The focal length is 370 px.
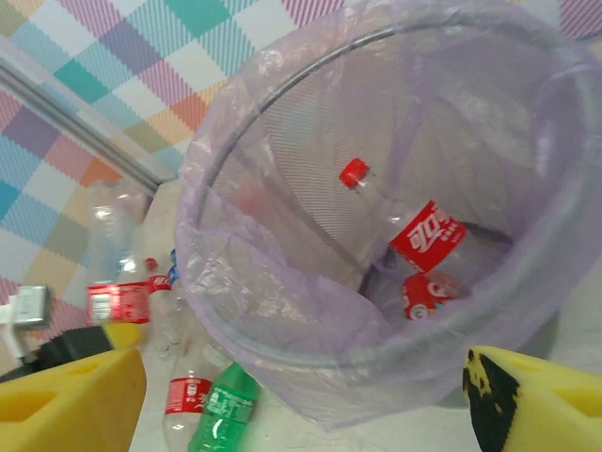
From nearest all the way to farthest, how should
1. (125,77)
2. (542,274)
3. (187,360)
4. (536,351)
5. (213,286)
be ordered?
1. (542,274)
2. (213,286)
3. (536,351)
4. (187,360)
5. (125,77)

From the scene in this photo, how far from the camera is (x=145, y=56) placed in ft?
2.285

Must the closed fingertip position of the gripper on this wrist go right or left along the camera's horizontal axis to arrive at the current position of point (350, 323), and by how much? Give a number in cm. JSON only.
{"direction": "right", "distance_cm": 2.6}

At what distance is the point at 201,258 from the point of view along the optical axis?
0.242 metres

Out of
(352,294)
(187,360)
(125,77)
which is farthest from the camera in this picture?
(125,77)

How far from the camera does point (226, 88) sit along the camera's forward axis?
30.9 cm

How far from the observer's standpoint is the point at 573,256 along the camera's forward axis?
159mm

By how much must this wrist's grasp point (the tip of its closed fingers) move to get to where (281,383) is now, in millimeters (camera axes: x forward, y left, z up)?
(92, 9, -43)

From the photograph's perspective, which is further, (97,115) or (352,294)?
(97,115)

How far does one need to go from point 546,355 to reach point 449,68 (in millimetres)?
288

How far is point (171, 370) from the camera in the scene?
2.019 feet

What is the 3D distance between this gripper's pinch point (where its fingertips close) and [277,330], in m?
0.109

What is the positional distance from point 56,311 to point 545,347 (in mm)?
882

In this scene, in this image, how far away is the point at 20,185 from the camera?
0.774 m

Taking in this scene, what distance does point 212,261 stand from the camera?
23.8 cm

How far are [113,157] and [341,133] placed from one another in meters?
0.784

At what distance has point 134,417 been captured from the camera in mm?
90

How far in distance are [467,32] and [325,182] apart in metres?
0.187

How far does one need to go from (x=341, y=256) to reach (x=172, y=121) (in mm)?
580

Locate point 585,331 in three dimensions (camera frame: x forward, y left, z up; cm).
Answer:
(35.0, -27.6, -10.0)

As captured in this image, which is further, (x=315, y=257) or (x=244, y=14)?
(x=244, y=14)

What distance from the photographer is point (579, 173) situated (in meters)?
0.151

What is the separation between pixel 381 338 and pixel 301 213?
0.776 ft

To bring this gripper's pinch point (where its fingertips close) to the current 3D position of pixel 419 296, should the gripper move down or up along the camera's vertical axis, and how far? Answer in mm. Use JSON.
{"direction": "down", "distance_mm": 37}

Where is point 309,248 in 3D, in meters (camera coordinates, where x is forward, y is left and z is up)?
(0.405, -0.015, -0.023)

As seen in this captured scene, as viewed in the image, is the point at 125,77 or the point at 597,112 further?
the point at 125,77

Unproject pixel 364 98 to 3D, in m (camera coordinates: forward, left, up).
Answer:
(0.332, -0.061, 0.116)
